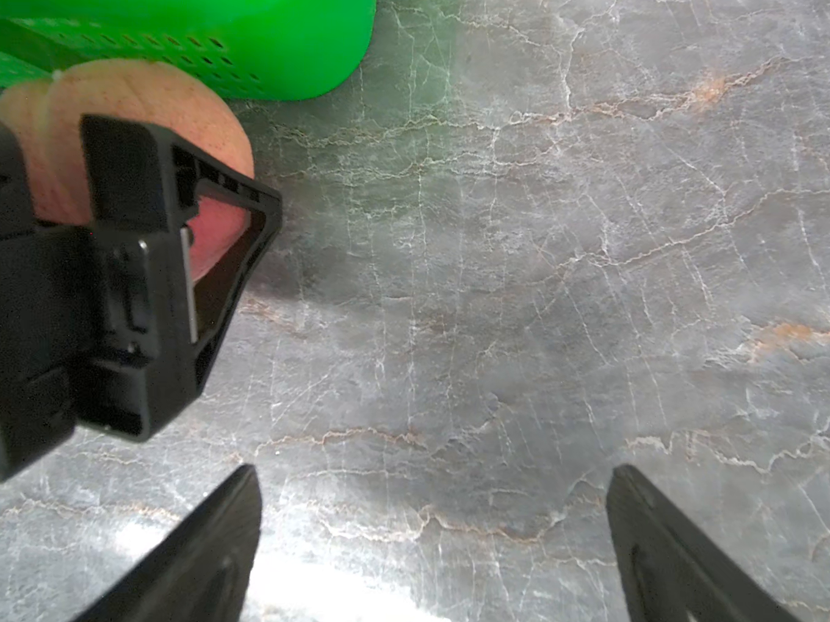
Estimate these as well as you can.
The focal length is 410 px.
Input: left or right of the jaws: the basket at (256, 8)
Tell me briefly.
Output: Left!
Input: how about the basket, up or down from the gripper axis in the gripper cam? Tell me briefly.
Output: Up, as the camera sees it.
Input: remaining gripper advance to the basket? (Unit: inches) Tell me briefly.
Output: 1.9 inches in the pointing direction.
